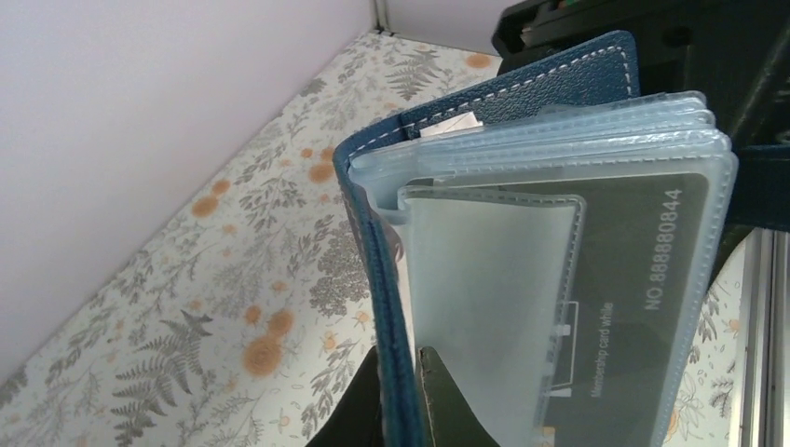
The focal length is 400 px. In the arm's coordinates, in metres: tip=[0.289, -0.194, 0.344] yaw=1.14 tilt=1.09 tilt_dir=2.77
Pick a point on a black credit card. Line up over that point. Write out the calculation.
Black credit card: at (643, 216)
Where the gripper would land: (404, 368)
Gap right in the image: about 0.049 m
Gap up in the image: about 0.015 m
Image right, in the arm's axes = (cos(yaw), sin(yaw)) = (cos(1.14), sin(1.14)) = (0.418, 0.909)
Image up, in the arm's axes = (-sin(yaw), cos(yaw)) = (-0.909, 0.418)
Move = gap right * image right + gap up * image up = 0.049 * (0.418, 0.909) + 0.015 * (-0.909, 0.418) = (0.007, 0.051) m
Target = tip + move = (0.289, -0.194) + (0.007, 0.051) = (0.296, -0.143) m
Length of the move = sqrt(0.007^2 + 0.051^2) = 0.051 m
Lined up to begin with (within 0.02 m)? 0.051 >= 0.02, so no
